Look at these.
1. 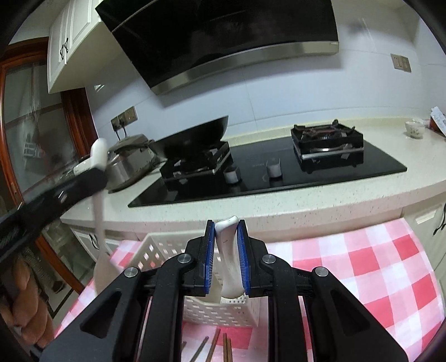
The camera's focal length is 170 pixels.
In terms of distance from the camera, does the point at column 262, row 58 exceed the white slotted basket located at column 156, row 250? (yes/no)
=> Yes.
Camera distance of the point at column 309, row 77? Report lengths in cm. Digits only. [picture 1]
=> 61.2
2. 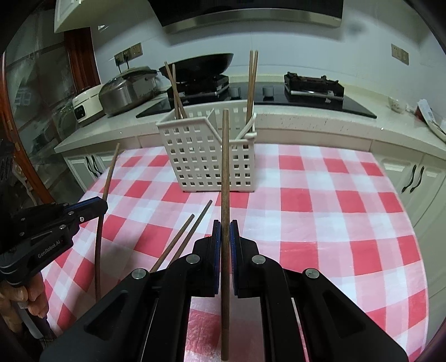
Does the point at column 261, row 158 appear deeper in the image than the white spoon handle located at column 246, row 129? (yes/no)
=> Yes.
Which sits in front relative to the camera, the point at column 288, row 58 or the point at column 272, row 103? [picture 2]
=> point at column 272, row 103
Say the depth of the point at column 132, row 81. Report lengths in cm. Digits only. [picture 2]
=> 63.6
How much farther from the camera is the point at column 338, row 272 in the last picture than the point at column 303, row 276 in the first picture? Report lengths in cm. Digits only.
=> 10.0
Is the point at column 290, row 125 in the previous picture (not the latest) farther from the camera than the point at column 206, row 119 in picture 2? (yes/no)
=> Yes.
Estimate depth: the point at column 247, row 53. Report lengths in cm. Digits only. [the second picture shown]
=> 71.8
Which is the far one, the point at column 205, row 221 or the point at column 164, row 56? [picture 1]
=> point at column 164, row 56
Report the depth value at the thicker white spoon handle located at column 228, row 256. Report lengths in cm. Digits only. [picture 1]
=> 12.3
